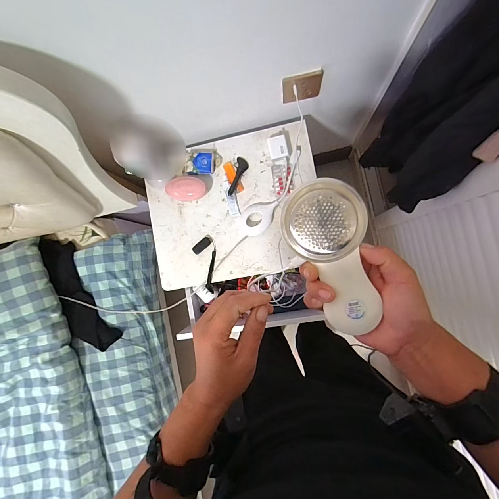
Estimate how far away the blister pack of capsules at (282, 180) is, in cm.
76.0
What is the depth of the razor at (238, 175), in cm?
77.1
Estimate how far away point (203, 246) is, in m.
0.786
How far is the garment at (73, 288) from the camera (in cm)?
81.3
